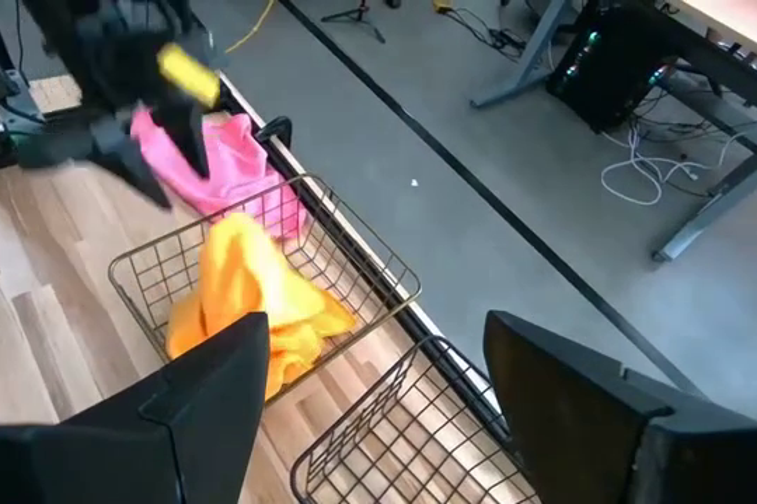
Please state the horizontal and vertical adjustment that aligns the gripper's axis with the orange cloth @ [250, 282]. 11.1 cm to the left, 14.8 cm down
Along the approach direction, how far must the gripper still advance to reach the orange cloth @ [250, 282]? 35.5 cm
